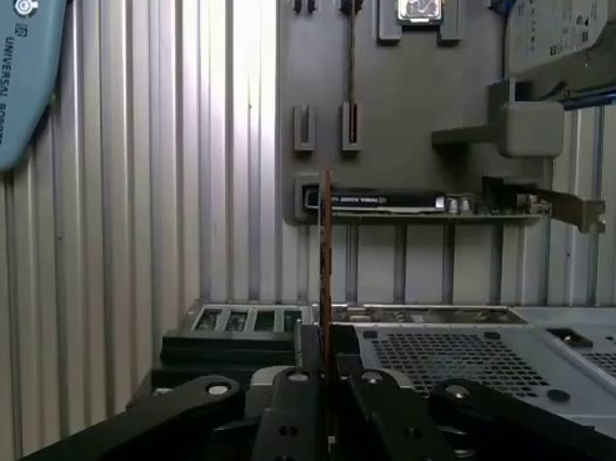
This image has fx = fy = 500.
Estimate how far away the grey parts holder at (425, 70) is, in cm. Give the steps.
Actual size ≈ 17.5 cm
Opposite edges: (279, 87), (501, 51)
Apparent size = √((501 − 279)² + (87 − 51)²) = 225 px
Depth = focal length × actual size / apparent size = 500 × 17.5 / 225 = 38.9 cm
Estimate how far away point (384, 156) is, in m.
0.386
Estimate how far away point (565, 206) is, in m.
0.292
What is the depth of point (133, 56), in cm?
39.0
